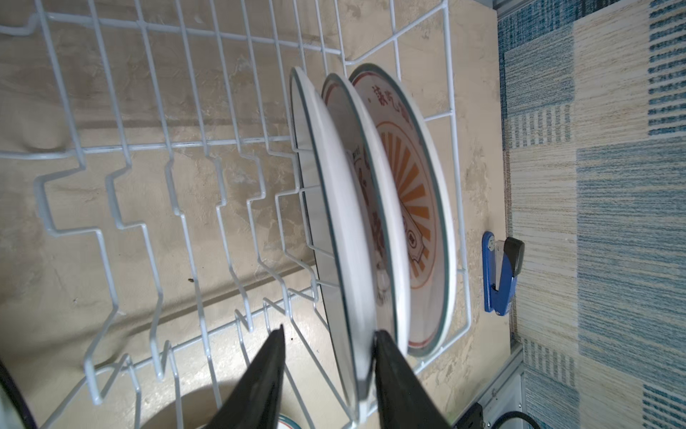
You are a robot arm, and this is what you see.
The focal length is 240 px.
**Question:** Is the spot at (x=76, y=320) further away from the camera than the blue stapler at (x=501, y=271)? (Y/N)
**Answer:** N

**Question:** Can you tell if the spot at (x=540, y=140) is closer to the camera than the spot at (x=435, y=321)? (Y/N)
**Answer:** N

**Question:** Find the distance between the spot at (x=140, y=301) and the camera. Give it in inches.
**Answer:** Close to 7.7 inches.

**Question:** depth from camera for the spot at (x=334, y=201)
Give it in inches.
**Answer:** That's 3.1 inches.

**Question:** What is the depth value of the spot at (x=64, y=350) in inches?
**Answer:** It's 6.8 inches away.

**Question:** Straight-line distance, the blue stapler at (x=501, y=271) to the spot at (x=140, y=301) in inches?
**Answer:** About 21.9 inches, straight-line.

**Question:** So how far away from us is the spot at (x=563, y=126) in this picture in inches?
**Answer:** 18.5 inches from the camera.

